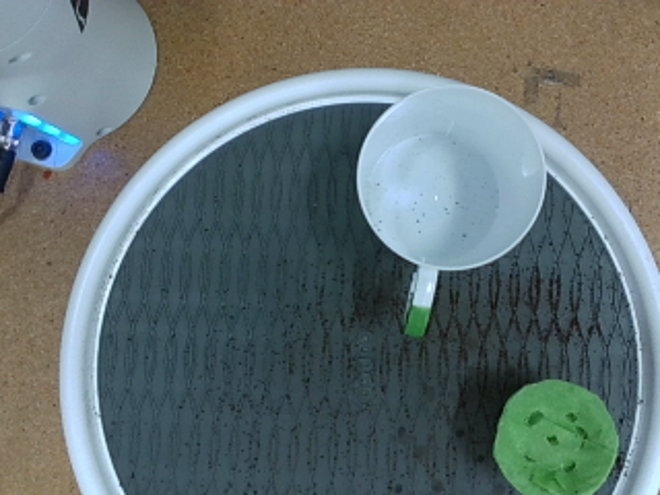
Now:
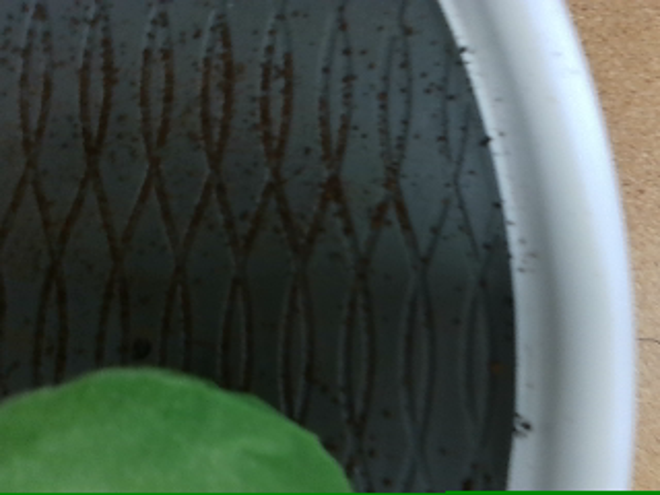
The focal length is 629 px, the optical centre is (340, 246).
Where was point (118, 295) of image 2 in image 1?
[503, 355]
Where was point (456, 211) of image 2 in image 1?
[617, 329]
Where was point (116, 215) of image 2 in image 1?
[502, 329]
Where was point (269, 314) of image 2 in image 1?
[553, 363]
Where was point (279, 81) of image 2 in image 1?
[555, 284]
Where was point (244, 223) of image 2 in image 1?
[544, 332]
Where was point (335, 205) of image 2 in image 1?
[575, 326]
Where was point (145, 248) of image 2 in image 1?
[511, 340]
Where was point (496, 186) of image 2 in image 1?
[631, 321]
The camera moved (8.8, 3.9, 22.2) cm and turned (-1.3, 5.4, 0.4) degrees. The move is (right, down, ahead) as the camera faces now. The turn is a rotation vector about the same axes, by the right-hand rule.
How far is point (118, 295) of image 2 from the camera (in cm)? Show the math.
Match in image 1: (503, 355)
Lens distortion: small
Without the rotation = (503, 355) rotated by (1.3, -5.4, -0.4) degrees = (441, 337)
Parallax in x = 441 - 118 = 323 px
Pixels from centre = 441 - 340 = 101 px
Depth = (focal length · move right - pixels from centre · move ahead) / parallax = (629 · 8.8 - 101 · 22.2) / 323 = (5535.2 - 2242.2) / 323 = 3293 / 323 = 10.2 cm
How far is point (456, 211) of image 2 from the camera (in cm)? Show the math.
Match in image 1: (617, 329)
Lens distortion: small
Without the rotation = (617, 329) rotated by (1.3, -5.4, -0.4) degrees = (549, 310)
Parallax in y = 310 - 211 = 99 px
Pixels from centre = 310 - 246 = 64 px
Depth = (focal length · move down - pixels from centre · move ahead) / parallax = (629 · 3.9 - 64 · 22.2) / 99 = (2453.1 - 1420.8) / 99 = 1032.3 / 99 = 10.4 cm
